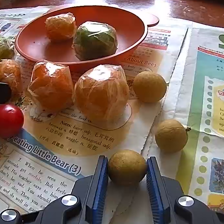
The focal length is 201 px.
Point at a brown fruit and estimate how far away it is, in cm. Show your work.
Location: (127, 167)
Edge pixels: (127, 149), (127, 186)
Apparent size = 186 - 149 = 37 px
Actual size: about 2.2 cm
Depth = focal length * actual size / apparent size = 201 * 2.2 / 37 = 12.0 cm
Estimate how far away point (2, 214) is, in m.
0.062
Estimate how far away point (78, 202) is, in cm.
7.8
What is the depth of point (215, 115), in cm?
15.9
